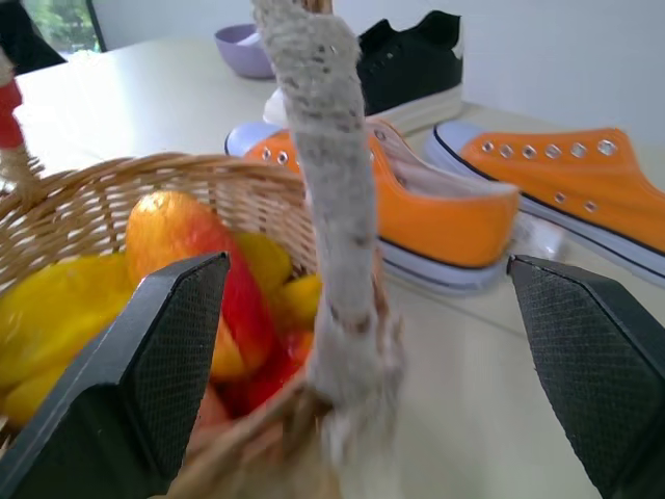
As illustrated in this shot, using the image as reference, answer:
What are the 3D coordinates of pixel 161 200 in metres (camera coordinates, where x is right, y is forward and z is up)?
(-0.083, 0.206, 0.024)

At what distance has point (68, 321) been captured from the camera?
0.188 meters

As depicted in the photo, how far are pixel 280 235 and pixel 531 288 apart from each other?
0.591 ft

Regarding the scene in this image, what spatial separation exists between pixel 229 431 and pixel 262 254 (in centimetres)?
14.5

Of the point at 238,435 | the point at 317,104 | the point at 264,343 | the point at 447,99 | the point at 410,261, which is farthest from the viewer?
the point at 447,99

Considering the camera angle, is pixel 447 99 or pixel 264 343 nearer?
pixel 264 343

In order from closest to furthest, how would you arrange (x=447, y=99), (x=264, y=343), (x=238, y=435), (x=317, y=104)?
(x=317, y=104) < (x=238, y=435) < (x=264, y=343) < (x=447, y=99)

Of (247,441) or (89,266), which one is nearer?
(247,441)

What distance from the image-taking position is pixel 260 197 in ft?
0.814

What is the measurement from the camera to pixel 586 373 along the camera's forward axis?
7.1 cm

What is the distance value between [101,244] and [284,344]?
0.420 ft

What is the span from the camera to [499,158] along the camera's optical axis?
331 millimetres

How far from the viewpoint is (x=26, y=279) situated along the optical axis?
191mm

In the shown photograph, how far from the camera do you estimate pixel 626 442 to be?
0.062 metres

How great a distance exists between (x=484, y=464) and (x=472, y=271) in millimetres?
120

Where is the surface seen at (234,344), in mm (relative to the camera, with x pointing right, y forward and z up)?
(-37, 165, -39)

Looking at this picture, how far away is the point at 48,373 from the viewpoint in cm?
17.0

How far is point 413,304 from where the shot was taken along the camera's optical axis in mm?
275

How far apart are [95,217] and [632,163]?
352 mm

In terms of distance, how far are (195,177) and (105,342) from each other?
19.6 centimetres

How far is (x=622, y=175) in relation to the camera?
0.285 metres

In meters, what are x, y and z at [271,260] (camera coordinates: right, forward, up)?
(-0.033, 0.244, -0.007)
